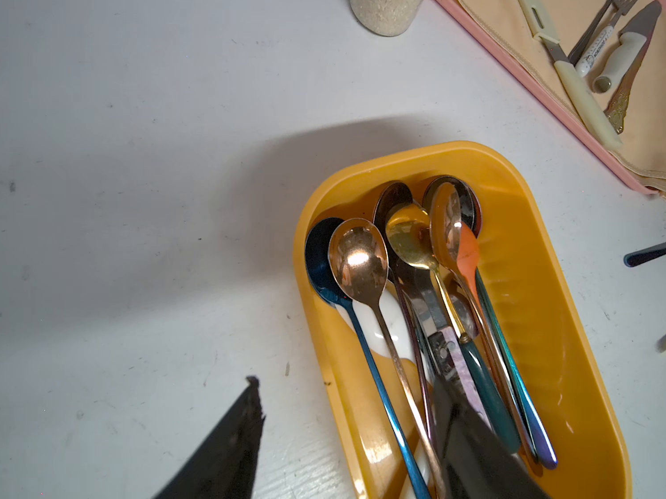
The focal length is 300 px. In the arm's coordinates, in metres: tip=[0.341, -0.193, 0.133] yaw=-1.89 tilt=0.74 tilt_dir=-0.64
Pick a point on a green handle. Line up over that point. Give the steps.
Green handle: at (502, 422)
Spot straight below the gripper: (317, 363)
Gap right in the picture ≈ 0.137 m
Gap up in the picture ≈ -0.049 m
Picture right, in the arm's axes = (cos(yaw), sin(yaw)) = (cos(-1.89), sin(-1.89)) = (-0.314, -0.949)
Picture up, in the arm's axes = (-sin(yaw), cos(yaw)) = (0.949, -0.314)
Move = gap right × picture right + gap up × picture up = 0.137 × (-0.314, -0.949) + (-0.049) × (0.949, -0.314) = (-0.090, -0.115) m
Target = tip + move = (0.341, -0.193) + (-0.090, -0.115) = (0.251, -0.308) m
Distance to move = √((-0.090)² + (-0.115)²) = 0.146 m
Already lined up (within 0.02 m)? 0.146 ≥ 0.02, so no
